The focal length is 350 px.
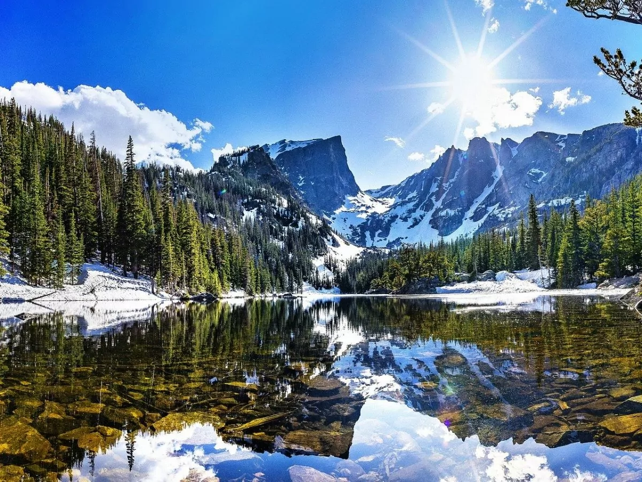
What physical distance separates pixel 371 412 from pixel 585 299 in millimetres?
43908

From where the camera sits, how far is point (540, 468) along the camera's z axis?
17.0ft

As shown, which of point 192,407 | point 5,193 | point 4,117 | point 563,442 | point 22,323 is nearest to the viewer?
point 563,442

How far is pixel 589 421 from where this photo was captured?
6488 millimetres

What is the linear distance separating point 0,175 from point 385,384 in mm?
82141

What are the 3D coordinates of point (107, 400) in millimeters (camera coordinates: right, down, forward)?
(-5153, 3844, 8391)

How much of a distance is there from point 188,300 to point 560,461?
75.9 metres

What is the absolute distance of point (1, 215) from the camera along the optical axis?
45125mm

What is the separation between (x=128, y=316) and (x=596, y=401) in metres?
35.4

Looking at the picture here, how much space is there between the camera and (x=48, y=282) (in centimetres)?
5606

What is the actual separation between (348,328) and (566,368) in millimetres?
17279

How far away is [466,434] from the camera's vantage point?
660cm

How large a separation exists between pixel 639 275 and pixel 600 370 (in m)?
56.4

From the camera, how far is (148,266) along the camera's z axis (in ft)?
240

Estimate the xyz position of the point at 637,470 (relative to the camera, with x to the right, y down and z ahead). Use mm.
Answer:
(4383, 3179, 4820)

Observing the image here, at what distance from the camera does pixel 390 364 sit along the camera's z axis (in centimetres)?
1293

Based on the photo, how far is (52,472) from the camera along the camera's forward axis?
5.05 meters

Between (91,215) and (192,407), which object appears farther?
(91,215)

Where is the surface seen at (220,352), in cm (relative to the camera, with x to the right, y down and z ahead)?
(-440, 491, 1527)

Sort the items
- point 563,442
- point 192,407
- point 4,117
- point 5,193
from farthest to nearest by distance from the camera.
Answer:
point 4,117 → point 5,193 → point 192,407 → point 563,442

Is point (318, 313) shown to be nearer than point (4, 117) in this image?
Yes

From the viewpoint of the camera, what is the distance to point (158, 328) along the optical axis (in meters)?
23.7

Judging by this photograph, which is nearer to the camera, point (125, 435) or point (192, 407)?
point (125, 435)
